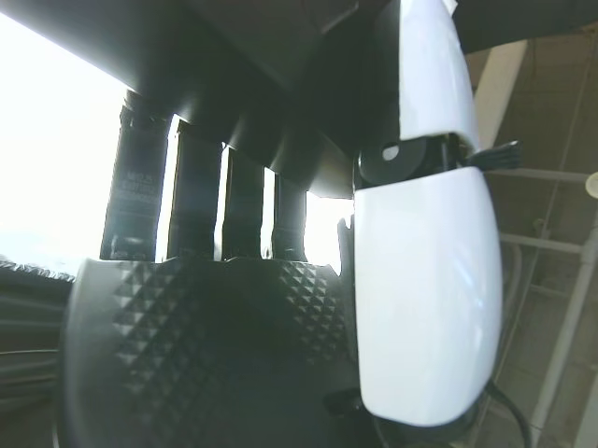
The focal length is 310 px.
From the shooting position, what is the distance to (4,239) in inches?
10.97
